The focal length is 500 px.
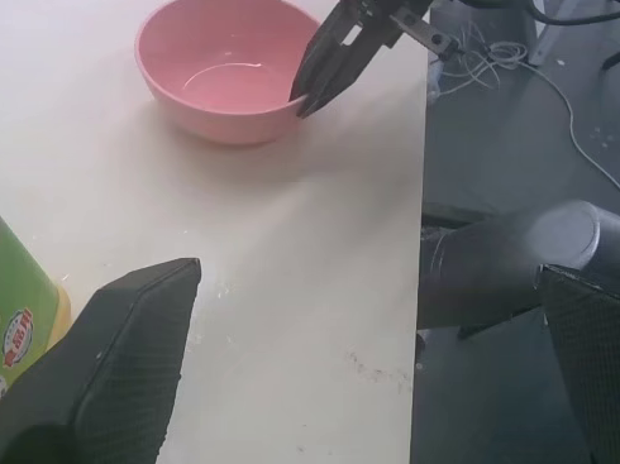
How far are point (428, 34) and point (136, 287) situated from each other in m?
0.28

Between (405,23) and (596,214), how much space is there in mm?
241

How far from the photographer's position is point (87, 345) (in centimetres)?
6.5

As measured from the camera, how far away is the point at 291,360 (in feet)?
0.98

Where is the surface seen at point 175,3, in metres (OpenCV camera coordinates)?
(-0.095, -0.162, 0.361)

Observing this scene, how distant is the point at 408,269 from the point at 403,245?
0.02 metres

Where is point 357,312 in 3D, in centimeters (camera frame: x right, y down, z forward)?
(3.0, 5.2, 31.5)

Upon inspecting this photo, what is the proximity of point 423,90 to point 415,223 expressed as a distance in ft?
0.45

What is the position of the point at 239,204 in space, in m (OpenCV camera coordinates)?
(-0.049, -0.019, 0.353)

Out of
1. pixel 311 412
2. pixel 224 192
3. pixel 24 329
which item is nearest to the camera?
pixel 24 329

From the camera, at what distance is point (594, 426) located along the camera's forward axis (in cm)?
7.5

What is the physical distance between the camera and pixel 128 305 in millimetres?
72

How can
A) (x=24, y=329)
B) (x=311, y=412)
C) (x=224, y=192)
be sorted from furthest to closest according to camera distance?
(x=224, y=192), (x=311, y=412), (x=24, y=329)

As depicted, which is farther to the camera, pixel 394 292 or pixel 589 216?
pixel 589 216

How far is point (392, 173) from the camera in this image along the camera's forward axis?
0.37 m

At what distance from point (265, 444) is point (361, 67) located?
242 millimetres

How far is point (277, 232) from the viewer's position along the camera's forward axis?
34.4 cm

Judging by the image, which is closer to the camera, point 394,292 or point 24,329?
point 24,329

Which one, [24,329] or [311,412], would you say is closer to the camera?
[24,329]

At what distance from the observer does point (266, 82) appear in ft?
1.31

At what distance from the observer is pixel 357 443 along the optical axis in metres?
0.27

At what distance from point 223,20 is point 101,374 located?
375 millimetres

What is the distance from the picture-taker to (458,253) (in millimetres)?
485
